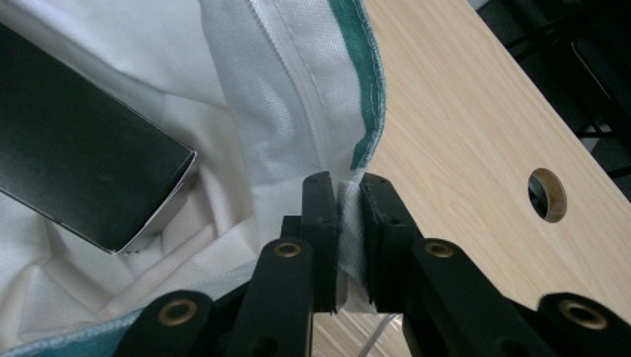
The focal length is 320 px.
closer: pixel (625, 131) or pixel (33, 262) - pixel (33, 262)
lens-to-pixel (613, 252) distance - 30.4cm
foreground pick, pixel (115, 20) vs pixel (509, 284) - pixel (115, 20)
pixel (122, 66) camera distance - 16.1cm
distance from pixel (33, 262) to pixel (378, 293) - 14.1cm
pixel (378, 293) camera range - 8.0cm
